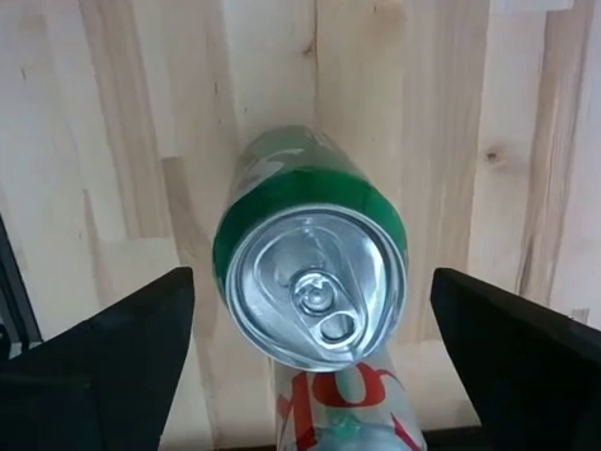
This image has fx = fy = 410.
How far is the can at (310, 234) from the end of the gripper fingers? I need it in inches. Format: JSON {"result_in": 0.6}
